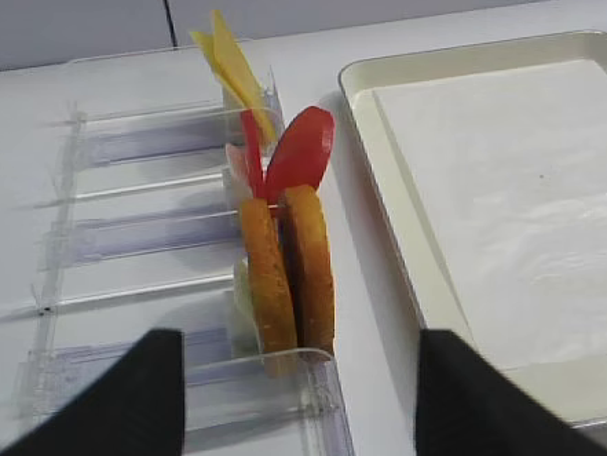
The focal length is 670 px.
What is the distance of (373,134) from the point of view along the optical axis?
1.858ft

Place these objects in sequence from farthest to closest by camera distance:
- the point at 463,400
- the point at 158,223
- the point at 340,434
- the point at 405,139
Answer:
the point at 405,139 > the point at 158,223 > the point at 340,434 > the point at 463,400

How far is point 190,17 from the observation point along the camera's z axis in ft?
2.241

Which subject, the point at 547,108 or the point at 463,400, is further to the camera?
the point at 547,108

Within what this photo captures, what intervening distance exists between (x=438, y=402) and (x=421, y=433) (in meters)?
0.013

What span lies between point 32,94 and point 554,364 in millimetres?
525

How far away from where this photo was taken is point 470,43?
0.674 metres

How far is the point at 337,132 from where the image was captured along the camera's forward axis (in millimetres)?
570

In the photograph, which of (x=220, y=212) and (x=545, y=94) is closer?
(x=220, y=212)

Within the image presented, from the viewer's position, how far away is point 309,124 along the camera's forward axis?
1.538 feet

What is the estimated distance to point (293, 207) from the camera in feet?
1.172

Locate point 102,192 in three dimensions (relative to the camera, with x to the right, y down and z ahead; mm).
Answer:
(-160, -29, 537)

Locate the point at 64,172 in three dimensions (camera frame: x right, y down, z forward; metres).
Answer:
(-0.199, -0.046, 0.559)

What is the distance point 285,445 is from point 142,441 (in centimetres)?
29.2

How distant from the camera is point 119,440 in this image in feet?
0.271

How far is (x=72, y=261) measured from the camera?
18.98 inches

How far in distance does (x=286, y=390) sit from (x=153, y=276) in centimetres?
13.3
